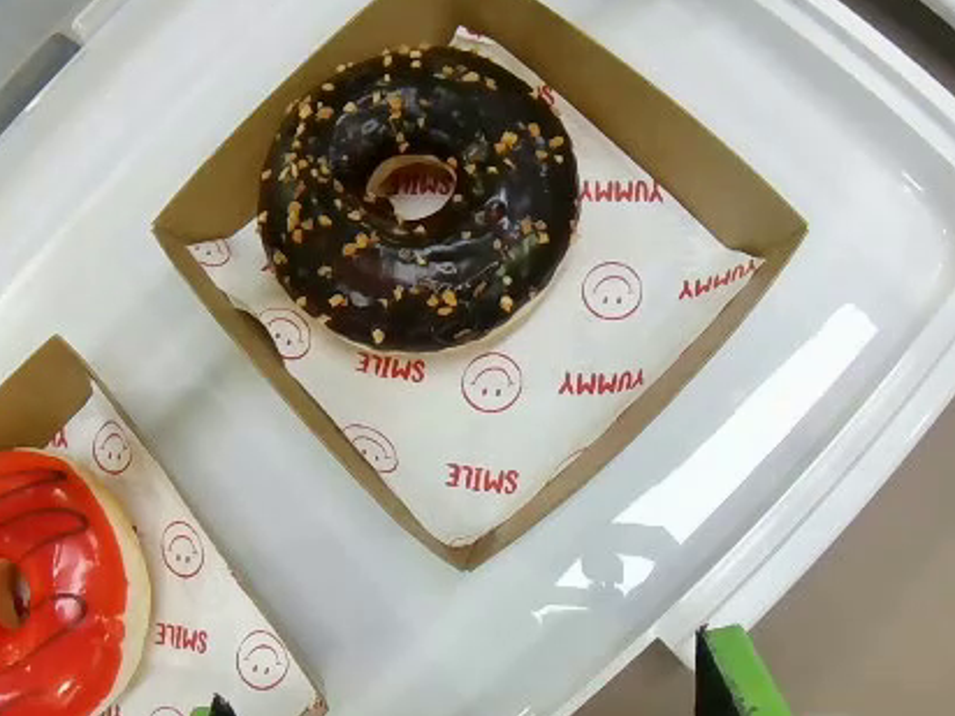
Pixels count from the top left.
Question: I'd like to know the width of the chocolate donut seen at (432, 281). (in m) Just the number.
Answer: 0.088

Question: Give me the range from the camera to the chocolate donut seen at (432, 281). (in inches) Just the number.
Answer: 8.6

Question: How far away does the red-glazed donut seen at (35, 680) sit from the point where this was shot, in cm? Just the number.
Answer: 23.5

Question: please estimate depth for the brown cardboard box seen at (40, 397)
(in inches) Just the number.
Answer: 10.4

